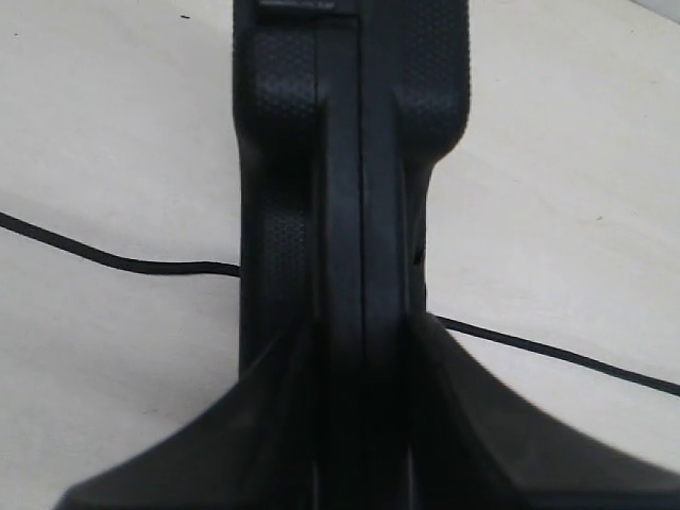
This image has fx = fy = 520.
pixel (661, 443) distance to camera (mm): 347
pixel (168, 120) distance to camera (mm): 304
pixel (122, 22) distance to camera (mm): 303
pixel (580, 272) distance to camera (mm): 343
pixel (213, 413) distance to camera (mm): 76
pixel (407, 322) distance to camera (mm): 109
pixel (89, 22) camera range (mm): 300
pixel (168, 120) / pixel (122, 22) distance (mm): 61
